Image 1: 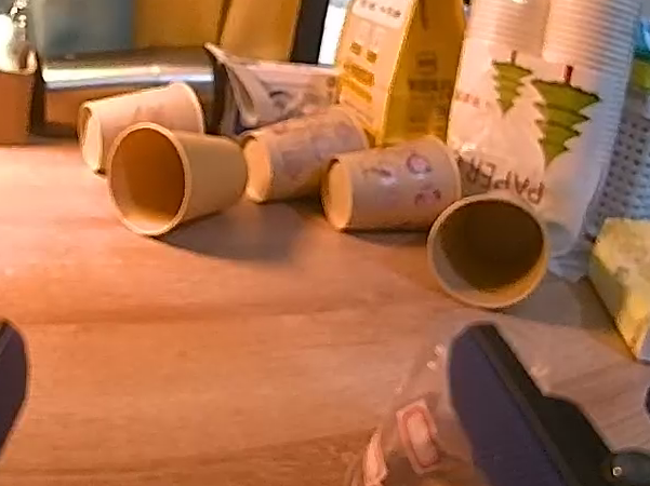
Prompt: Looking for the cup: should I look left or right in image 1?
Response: left

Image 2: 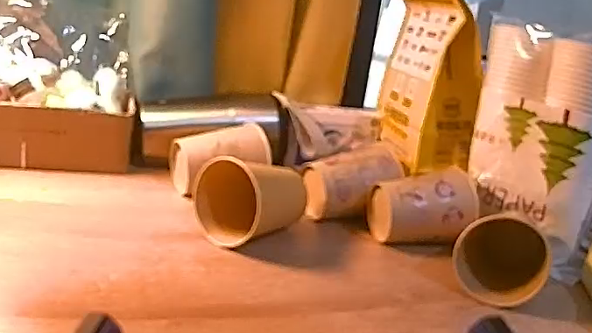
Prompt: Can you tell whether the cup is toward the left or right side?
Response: right

